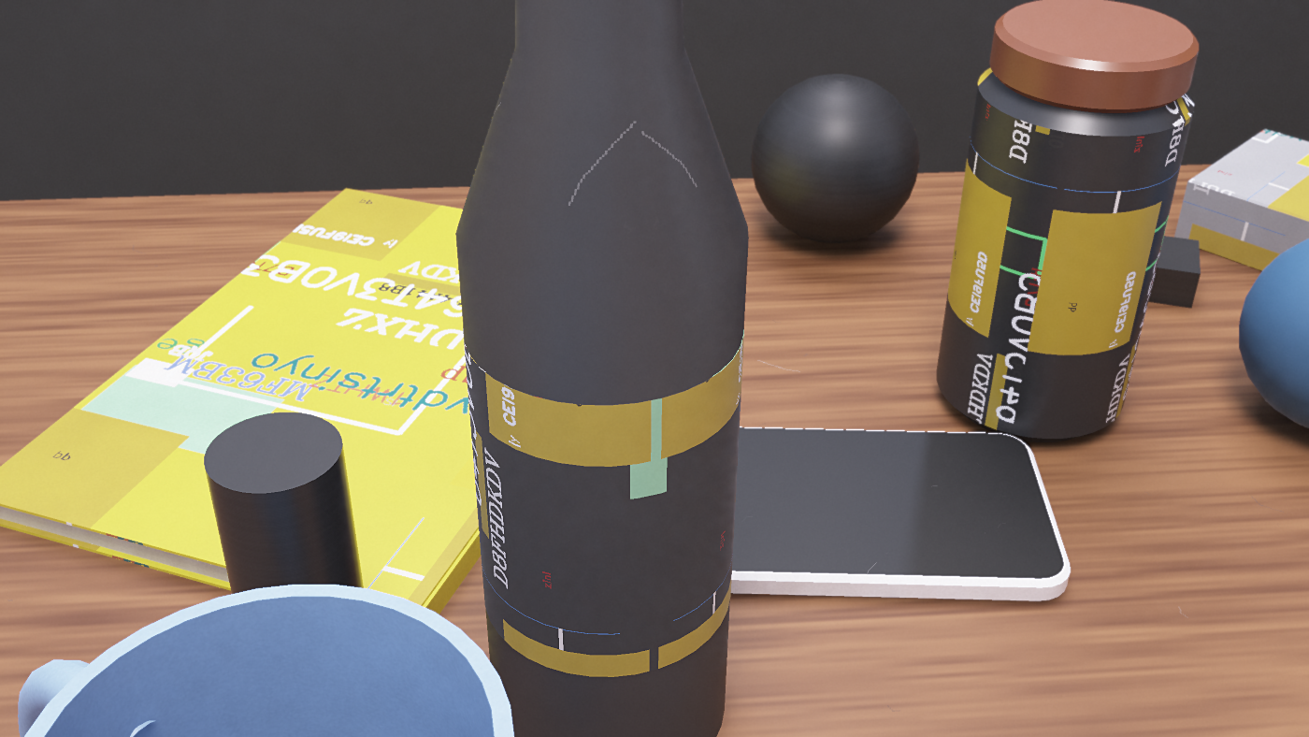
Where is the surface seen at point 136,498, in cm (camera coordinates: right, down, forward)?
(-15.4, 3.9, 41.3)

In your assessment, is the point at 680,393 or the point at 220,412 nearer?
the point at 680,393

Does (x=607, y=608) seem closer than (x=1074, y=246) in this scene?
Yes

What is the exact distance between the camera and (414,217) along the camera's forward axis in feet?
1.857

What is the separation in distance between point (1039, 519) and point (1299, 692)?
0.271ft

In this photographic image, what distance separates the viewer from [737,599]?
0.393m

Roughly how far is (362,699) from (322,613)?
2.1cm

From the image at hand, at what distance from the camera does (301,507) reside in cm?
31.0

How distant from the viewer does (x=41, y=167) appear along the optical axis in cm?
90.0

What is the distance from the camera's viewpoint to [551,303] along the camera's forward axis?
261 millimetres

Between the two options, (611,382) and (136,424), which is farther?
(136,424)

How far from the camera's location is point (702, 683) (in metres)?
0.330

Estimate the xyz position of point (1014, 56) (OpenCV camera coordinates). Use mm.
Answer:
(103, -89, 397)

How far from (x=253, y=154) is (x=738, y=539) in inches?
24.06

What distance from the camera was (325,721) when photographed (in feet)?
0.844

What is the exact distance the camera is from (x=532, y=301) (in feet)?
0.860

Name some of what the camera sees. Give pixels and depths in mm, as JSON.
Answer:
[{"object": "jar", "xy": [1063, 214], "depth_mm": 405}]

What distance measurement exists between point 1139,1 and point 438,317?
60.3 centimetres
